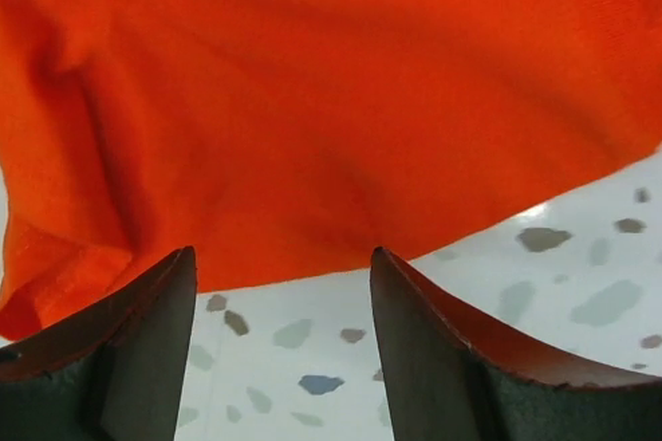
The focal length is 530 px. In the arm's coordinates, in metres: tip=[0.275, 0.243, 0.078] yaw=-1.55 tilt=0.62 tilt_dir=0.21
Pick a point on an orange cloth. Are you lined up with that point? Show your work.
Orange cloth: pixel (283, 70)
Going straight down, the gripper lands at: (304, 203)
Offset right in the picture ~ -0.007 m
Offset up in the picture ~ 0.051 m
Picture right, in the arm's axes = (cos(yaw), sin(yaw)) = (cos(-1.55), sin(-1.55)) = (0.021, -1.000)
Picture up, in the arm's axes = (-sin(yaw), cos(yaw)) = (1.000, 0.021)
Move = offset right * picture right + offset up * picture up = -0.007 * (0.021, -1.000) + 0.051 * (1.000, 0.021) = (0.051, 0.008) m
Target = tip + move = (0.275, 0.243) + (0.051, 0.008) = (0.326, 0.251) m
Length of the move = sqrt(0.051**2 + 0.008**2) = 0.052 m
Lined up (within 0.02 m)? 0.052 >= 0.02, so no
